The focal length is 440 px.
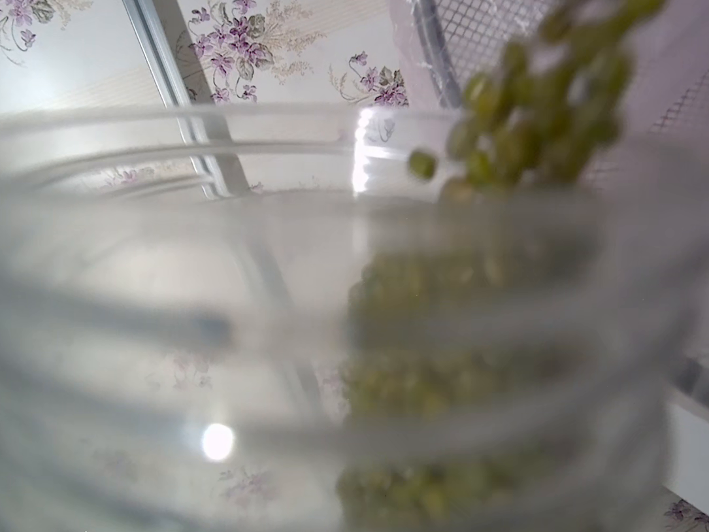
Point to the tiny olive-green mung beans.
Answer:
(545, 102)

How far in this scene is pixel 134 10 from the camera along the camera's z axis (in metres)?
0.49

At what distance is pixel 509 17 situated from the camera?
17.0 cm

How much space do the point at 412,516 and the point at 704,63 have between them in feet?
0.57

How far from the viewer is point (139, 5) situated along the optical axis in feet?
1.60

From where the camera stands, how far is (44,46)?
504 millimetres

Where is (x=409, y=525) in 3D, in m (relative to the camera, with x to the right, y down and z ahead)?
(0.017, 0.076, 0.134)

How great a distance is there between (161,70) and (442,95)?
0.44 metres

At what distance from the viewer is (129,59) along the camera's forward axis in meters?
0.53

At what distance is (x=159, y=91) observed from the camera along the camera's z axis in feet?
1.78

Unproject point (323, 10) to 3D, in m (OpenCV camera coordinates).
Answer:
(-0.042, -0.300, 0.578)

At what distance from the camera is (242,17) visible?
0.56 m

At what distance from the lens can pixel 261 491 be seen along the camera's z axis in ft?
0.44
